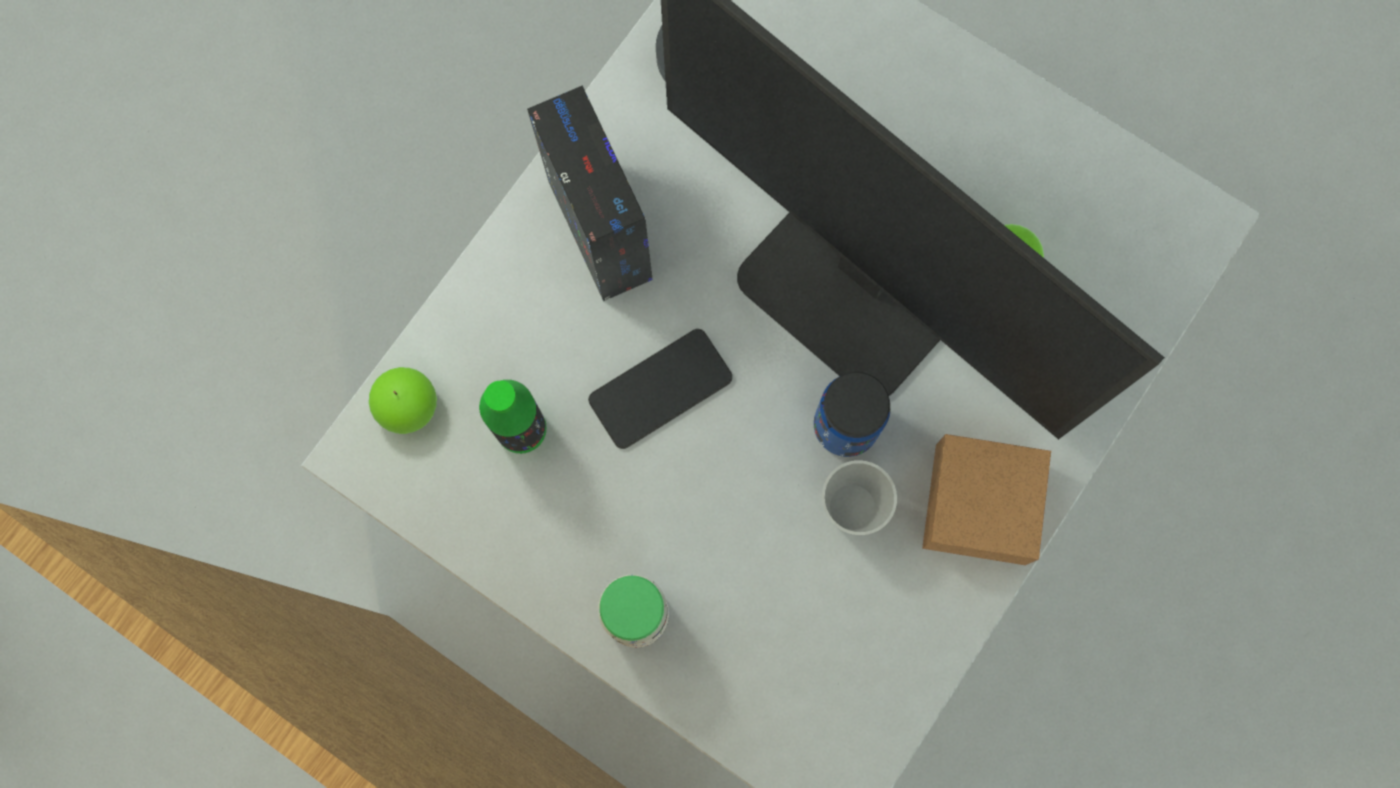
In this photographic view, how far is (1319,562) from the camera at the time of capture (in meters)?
2.418

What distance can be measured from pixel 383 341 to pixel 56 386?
564mm

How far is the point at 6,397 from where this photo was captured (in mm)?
2482

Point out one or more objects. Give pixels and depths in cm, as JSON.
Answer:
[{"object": "cup", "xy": [859, 497], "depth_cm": 155.0}, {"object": "phone", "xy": [660, 388], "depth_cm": 157.1}]

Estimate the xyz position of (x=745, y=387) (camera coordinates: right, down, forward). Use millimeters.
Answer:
(50, -7, 1580)

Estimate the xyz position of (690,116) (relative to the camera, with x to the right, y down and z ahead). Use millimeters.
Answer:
(-10, -292, 1521)

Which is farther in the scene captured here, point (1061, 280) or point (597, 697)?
point (597, 697)

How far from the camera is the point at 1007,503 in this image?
1486 mm

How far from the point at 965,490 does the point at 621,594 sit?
0.370 m

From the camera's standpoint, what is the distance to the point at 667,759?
2.353m

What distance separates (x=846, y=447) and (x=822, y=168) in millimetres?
306

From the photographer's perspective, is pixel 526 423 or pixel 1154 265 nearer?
pixel 526 423

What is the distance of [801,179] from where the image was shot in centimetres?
142.5

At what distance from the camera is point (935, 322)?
57.94 inches

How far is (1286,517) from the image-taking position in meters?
2.434

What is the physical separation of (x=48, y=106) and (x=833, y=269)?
1.693 metres

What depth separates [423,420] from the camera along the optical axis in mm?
1530

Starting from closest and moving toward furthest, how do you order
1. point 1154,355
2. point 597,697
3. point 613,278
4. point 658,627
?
point 1154,355, point 658,627, point 613,278, point 597,697
